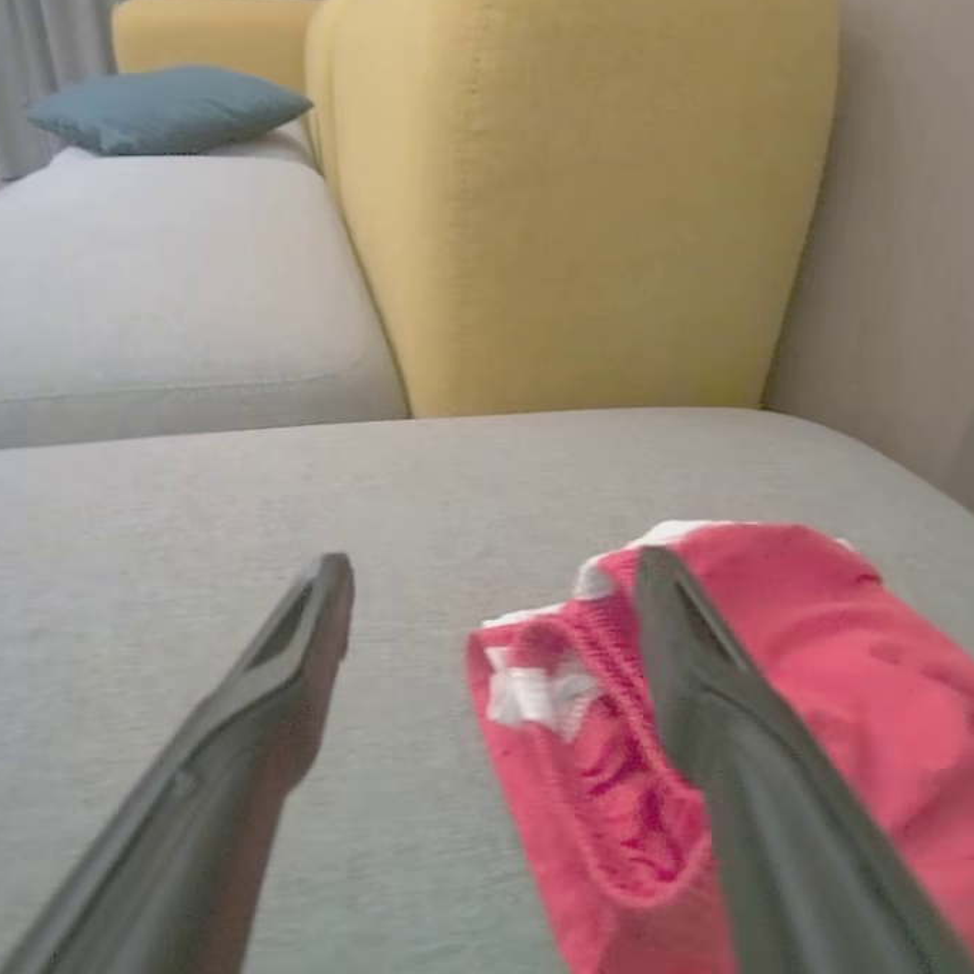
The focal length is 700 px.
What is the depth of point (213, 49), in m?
2.330
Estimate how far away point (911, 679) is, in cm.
20.4
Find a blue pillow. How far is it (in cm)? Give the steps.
Position in the image: (188, 109)
Edge pixels: (43, 129), (299, 95)
Span in pixels = sqrt((299 - 43)^2 + (129 - 95)^2) = 258 px
Actual span: about 55.5 cm
Distance = focal length * actual span / span in pixels = 700 * 55.5 / 258 = 150.6 cm
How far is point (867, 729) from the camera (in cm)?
18.8
